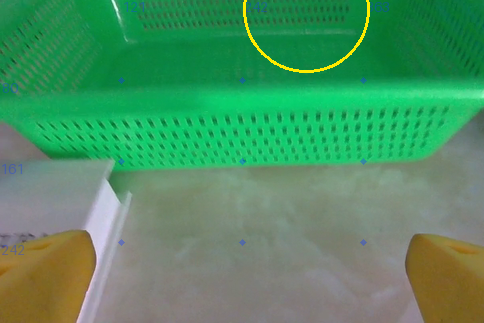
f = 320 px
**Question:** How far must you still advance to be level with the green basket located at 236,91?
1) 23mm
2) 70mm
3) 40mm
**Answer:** 2)

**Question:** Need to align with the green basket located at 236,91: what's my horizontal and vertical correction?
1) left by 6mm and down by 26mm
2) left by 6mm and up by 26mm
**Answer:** 2)

